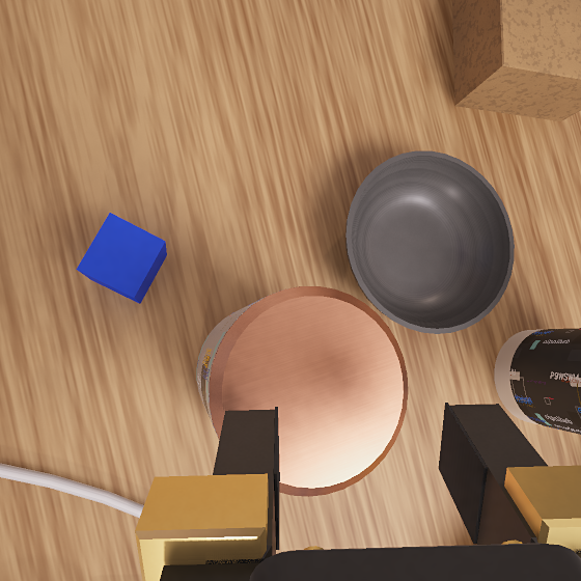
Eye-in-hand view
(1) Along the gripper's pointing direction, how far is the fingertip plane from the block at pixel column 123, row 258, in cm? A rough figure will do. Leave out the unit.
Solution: 10
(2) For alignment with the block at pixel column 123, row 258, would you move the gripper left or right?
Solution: left
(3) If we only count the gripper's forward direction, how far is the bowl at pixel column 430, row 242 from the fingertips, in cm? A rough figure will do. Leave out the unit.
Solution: 18
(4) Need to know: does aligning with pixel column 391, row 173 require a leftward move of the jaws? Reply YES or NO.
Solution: NO
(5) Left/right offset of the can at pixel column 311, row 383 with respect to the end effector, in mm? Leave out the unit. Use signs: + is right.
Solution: -12
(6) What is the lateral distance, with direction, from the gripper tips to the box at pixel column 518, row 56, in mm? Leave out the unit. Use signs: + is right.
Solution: 116
